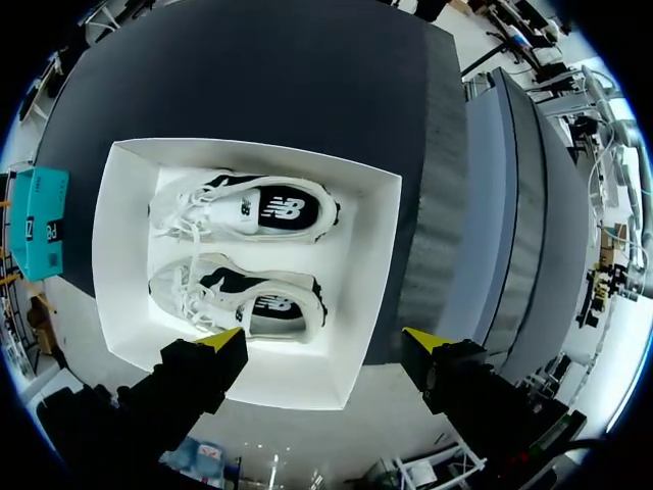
1. Is it point column 496, row 288 or point column 295, row 196 that's closer to the camera?
[a] point column 496, row 288
[b] point column 295, row 196
[b]
2. Is it point column 356, row 90 or point column 371, row 381 that's closer to the camera?
[a] point column 371, row 381
[b] point column 356, row 90
[b]
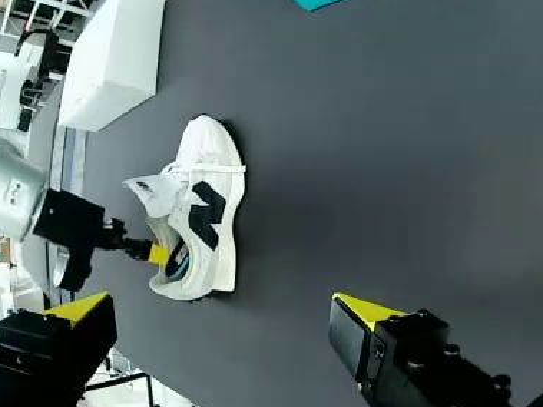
3. Is it point column 52, row 9 or point column 250, row 275 that's closer to the camera?
[a] point column 52, row 9
[b] point column 250, row 275
[b]
4. Is it point column 366, row 59 or the shoe at pixel column 205, row 195 that's closer to the camera?
[a] point column 366, row 59
[b] the shoe at pixel column 205, row 195
[a]
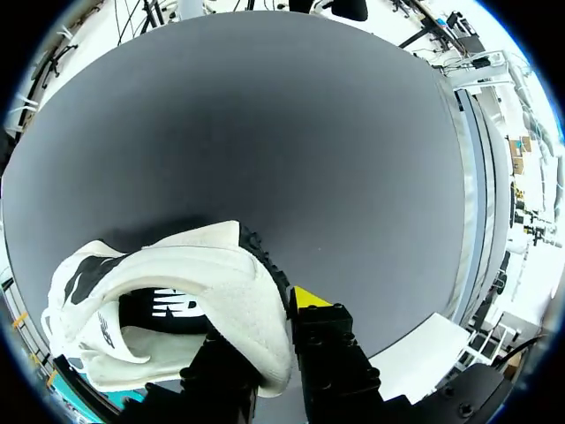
5. Is it point column 234, row 292 or point column 355, row 132 that's closer to the camera?
[a] point column 355, row 132
[b] point column 234, row 292
[b]
6. Is it point column 357, row 250 or point column 276, row 311 that's closer to the camera?
[a] point column 276, row 311
[b] point column 357, row 250
[a]
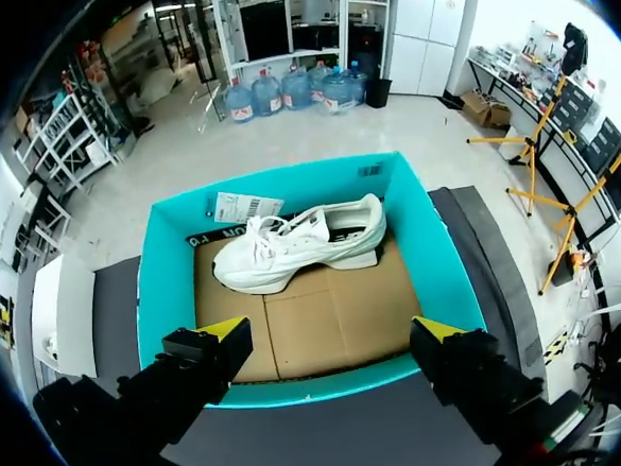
7. Is it point column 185, row 283 or point column 389, row 396 that's closer to the camera?
[a] point column 185, row 283
[b] point column 389, row 396
[b]
8. Is it point column 490, row 99 or the teal shoebox at pixel column 162, row 297 that's closer to the camera?
[a] point column 490, row 99
[b] the teal shoebox at pixel column 162, row 297
[b]
